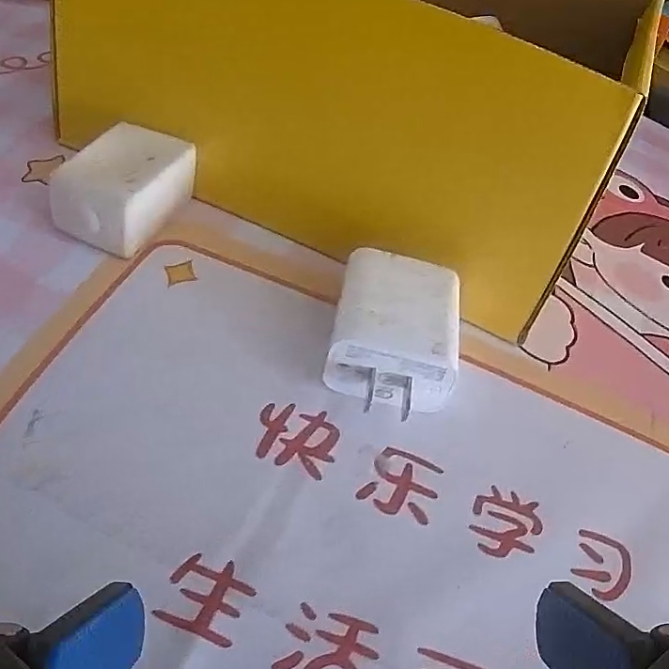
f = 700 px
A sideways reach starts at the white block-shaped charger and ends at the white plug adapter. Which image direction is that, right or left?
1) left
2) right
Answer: 2)
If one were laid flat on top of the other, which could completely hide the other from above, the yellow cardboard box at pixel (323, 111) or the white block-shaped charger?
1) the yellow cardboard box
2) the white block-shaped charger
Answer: 1)
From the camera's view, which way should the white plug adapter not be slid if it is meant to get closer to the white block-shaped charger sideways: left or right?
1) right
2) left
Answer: 1)
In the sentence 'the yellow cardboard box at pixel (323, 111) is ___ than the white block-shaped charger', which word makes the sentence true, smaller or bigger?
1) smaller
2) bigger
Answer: 2)
